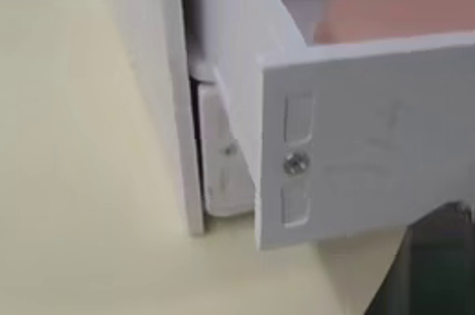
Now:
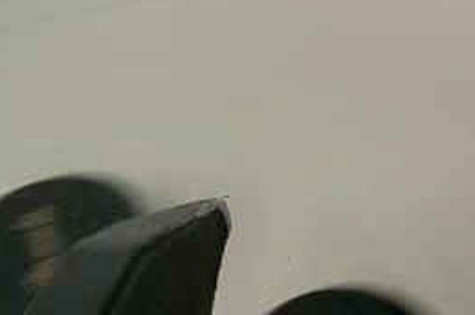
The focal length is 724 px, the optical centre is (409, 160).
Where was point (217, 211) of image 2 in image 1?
on the gripper
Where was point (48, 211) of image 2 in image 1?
out of view
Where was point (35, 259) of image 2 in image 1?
out of view
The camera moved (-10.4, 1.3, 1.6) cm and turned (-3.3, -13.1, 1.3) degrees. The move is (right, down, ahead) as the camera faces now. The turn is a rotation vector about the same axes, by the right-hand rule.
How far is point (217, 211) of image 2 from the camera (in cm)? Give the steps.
Same point in image 1: it moves with the camera, so can't triangulate
Depth ≈ 9.8 cm
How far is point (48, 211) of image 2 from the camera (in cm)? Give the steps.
Same point in image 1: out of view, so can't triangulate
Depth ≈ 19.5 cm
